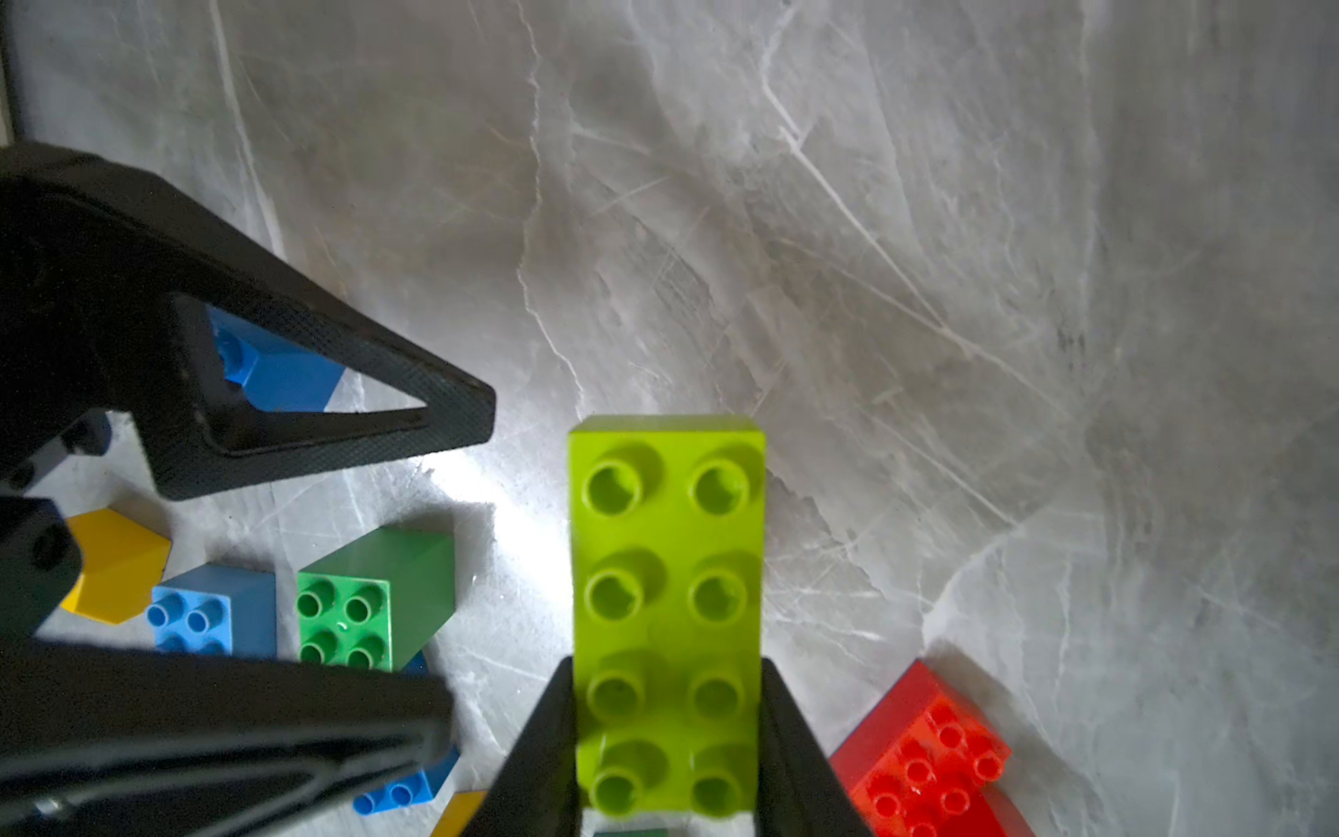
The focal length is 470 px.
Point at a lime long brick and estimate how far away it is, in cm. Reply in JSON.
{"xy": [667, 475], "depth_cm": 7.5}
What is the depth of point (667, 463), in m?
0.07
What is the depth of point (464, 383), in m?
0.11
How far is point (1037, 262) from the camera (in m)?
0.16
